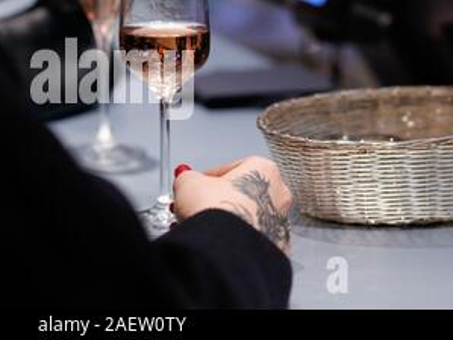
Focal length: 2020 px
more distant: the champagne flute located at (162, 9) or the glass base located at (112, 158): The glass base
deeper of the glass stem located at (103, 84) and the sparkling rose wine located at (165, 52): The glass stem
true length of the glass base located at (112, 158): 6 cm
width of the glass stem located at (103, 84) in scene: 1 cm
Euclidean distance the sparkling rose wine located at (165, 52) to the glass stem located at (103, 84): 29 cm
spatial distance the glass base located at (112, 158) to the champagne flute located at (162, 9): 25 cm
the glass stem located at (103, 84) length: 9 cm
